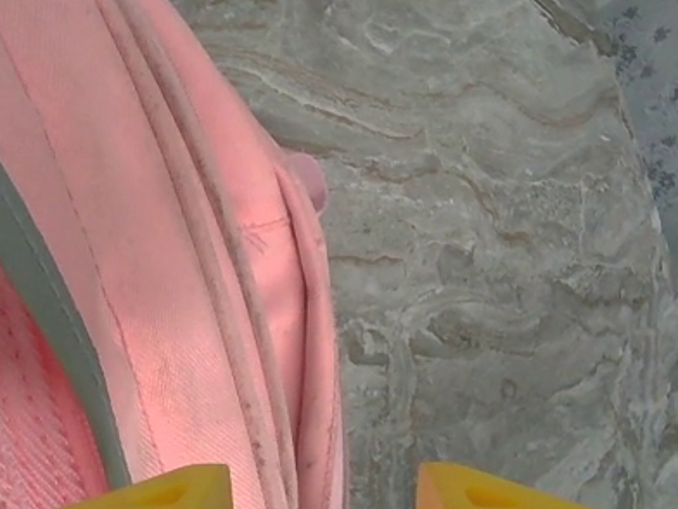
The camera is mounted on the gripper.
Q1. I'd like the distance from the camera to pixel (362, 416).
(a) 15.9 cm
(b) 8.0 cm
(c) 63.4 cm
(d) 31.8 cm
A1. (d) 31.8 cm

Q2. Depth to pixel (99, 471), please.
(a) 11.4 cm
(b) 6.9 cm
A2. (a) 11.4 cm

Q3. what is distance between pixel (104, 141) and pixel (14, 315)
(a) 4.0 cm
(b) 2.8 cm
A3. (a) 4.0 cm

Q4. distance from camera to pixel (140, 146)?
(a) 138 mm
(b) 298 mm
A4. (a) 138 mm

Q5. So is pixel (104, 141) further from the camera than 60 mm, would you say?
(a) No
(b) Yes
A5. (b) Yes

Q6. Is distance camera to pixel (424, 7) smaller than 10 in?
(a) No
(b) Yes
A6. (a) No

